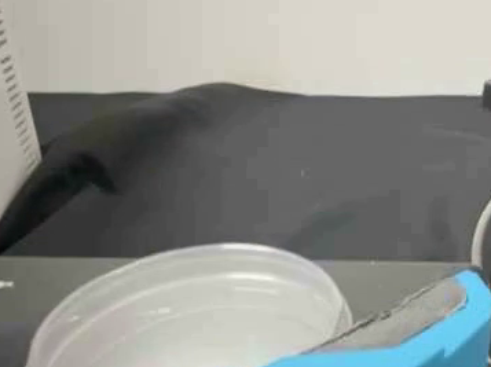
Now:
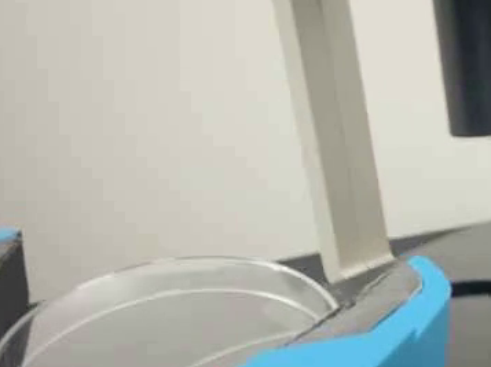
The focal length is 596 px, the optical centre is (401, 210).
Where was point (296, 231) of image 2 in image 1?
[403, 70]
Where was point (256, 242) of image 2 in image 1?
[360, 74]
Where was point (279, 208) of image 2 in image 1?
[391, 41]
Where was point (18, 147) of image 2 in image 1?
out of view
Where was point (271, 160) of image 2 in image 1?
out of view
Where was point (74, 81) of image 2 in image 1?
out of view
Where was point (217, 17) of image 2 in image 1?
out of view
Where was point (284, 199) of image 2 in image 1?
[397, 33]
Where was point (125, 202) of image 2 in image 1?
[236, 6]
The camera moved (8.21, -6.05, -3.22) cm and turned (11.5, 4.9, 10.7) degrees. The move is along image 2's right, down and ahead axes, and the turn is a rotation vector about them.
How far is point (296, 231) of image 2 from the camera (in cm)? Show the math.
Same point in image 1: (403, 70)
Lens distortion: small
Without the rotation = (403, 70) rotated by (-11.5, -4.9, -10.7) degrees = (338, 198)
Shift in x = 338 - 296 = 42 px
Pixels from centre = 338 - 401 = -63 px
Depth = (focal length · move right - pixels from centre · move ahead) / shift = (596 · 8.21 - (-63) · (-3.22)) / 42 = (4893.16 - 202.86) / 42 = 4690.3 / 42 = 111.7 cm
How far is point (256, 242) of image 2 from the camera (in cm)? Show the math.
Same point in image 1: (360, 74)
Lens distortion: small
Without the rotation = (360, 74) rotated by (-11.5, -4.9, -10.7) degrees = (297, 209)
Shift in x = 297 - 256 = 41 px
Pixels from centre = 297 - 401 = -104 px
Depth = (focal length · move right - pixels from centre · move ahead) / shift = (596 · 8.21 - (-104) · (-3.22)) / 41 = (4893.16 - 334.88) / 41 = 4558.28 / 41 = 111.2 cm
